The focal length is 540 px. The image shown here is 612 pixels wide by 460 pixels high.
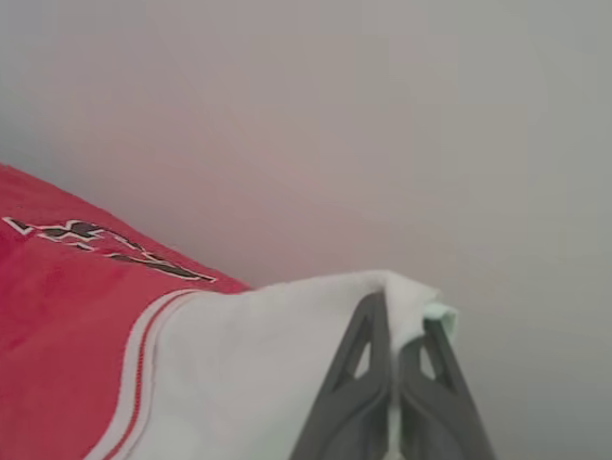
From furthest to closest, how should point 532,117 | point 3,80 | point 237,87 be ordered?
point 3,80
point 237,87
point 532,117

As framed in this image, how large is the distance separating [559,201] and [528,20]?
106 millimetres

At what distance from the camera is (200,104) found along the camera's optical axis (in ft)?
1.196

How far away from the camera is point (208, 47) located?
1.112 feet

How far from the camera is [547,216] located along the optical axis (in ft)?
1.003

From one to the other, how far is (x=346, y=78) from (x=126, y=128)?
17.5cm

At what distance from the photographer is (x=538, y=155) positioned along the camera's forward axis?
0.288m

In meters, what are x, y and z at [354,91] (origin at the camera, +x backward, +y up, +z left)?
(-0.314, 0.082, -0.029)

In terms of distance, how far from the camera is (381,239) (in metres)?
0.364

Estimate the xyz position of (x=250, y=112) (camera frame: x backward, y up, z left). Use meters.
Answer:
(-0.352, 0.075, 0.034)

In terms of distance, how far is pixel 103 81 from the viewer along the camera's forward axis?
1.271ft

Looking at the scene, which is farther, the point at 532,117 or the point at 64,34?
the point at 64,34

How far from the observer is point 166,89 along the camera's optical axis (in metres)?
0.369

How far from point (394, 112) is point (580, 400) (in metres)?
0.252

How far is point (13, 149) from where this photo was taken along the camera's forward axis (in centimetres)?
46.1

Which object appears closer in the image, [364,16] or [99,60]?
[364,16]

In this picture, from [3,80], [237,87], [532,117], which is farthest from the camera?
[3,80]

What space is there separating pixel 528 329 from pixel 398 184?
13.7 centimetres

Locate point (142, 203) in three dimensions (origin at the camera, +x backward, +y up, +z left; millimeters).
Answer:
(-436, 21, 124)

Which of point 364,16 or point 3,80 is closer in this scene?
point 364,16

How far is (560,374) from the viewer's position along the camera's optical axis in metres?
0.364

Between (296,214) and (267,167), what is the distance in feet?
0.127

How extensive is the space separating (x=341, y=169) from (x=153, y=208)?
166mm
